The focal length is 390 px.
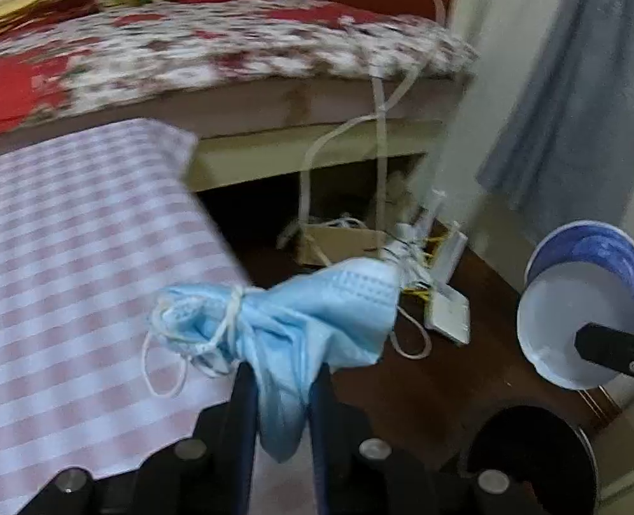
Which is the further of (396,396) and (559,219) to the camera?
(396,396)

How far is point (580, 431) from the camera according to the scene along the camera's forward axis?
0.415 meters

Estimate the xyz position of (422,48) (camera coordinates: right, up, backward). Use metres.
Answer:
(0.221, 0.420, -0.684)

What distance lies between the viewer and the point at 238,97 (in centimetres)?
54.5

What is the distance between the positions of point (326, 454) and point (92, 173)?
366 millimetres

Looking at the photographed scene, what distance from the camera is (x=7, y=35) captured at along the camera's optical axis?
64.2cm

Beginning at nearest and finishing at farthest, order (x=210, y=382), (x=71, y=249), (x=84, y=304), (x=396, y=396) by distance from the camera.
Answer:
1. (x=210, y=382)
2. (x=84, y=304)
3. (x=71, y=249)
4. (x=396, y=396)

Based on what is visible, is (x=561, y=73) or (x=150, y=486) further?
(x=561, y=73)

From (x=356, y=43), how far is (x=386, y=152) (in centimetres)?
28.4

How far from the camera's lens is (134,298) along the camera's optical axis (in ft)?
0.761

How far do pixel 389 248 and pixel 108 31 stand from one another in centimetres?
81.2

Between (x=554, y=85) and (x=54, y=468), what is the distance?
786 mm

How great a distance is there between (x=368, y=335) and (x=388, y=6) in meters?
1.043

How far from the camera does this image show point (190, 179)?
608mm

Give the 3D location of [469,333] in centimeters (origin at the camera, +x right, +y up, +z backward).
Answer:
(36.2, -17.5, -85.5)

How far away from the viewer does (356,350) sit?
11.6 centimetres

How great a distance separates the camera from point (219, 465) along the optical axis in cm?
7.1

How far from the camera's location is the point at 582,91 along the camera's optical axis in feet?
1.560

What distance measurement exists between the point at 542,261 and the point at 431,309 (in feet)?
2.178

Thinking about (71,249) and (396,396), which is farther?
(396,396)

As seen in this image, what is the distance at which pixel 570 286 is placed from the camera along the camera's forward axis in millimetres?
156

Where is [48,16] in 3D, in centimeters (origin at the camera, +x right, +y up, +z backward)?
(-70.4, 67.5, -71.4)

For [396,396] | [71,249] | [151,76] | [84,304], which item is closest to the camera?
[84,304]
